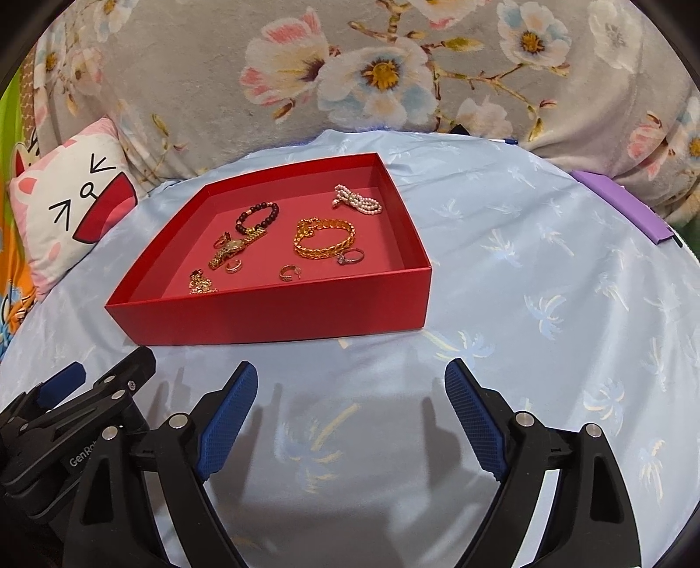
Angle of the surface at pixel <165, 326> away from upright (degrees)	0
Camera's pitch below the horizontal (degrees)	42
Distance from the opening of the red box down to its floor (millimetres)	48
